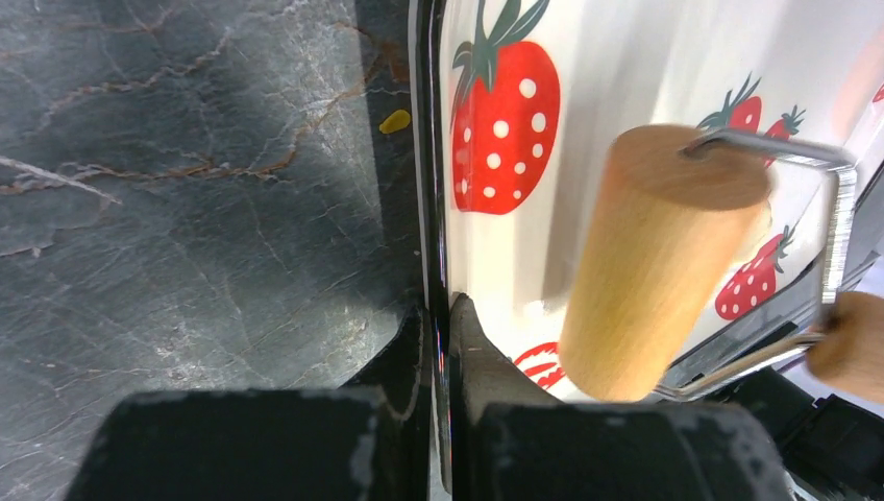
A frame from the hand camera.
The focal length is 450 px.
[request] What's the forward offset of the white strawberry tray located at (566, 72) from the fingertips along the tool axis in millimeters?
[reply] ~39 mm
[request] Are the gripper fingertips closer than 200 mm to the roller handle located at (845, 359)?
[reply] yes
[request] Which way should the end effector shift to line up with the white strawberry tray, left or right?
[reply] right
